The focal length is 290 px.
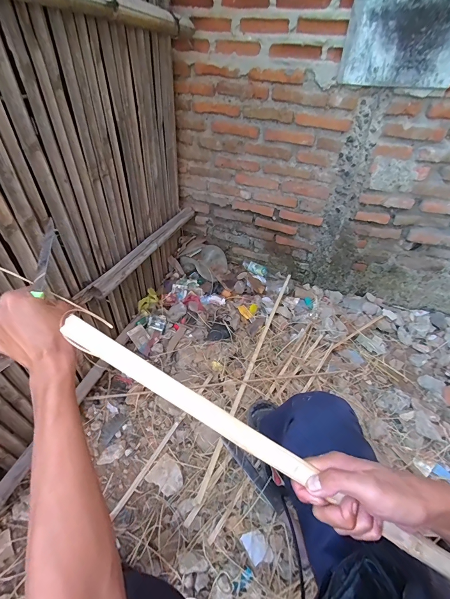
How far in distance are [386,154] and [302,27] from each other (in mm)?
563

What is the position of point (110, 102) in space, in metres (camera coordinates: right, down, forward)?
(-0.362, -0.626, 0.911)

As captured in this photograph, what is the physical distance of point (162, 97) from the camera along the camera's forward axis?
1167mm

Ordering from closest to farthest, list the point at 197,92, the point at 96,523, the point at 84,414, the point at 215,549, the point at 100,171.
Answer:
the point at 96,523 → the point at 215,549 → the point at 100,171 → the point at 84,414 → the point at 197,92

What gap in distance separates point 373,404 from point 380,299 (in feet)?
2.18

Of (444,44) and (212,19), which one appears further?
(212,19)

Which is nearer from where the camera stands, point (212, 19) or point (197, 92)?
point (212, 19)

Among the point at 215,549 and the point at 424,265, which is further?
the point at 424,265

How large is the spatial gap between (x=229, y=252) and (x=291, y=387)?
88.1 cm

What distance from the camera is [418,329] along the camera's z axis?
1.48 meters

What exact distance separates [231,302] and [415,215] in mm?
935

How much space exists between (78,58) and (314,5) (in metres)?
0.82

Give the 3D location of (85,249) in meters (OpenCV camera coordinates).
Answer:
(-0.468, -0.168, 0.962)

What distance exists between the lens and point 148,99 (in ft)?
3.53

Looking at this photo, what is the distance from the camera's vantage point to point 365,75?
1039 millimetres

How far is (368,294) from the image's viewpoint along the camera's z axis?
1586mm

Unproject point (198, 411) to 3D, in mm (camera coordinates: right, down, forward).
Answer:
(-28, 119, 307)

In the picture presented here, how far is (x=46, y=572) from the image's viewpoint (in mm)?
231

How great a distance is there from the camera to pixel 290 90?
1146 mm

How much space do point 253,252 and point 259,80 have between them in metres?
0.79

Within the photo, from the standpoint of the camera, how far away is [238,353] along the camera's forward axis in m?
1.24

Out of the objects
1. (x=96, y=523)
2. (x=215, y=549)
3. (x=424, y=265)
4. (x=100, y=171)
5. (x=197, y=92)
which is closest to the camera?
(x=96, y=523)

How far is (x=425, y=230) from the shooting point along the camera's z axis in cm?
134.3
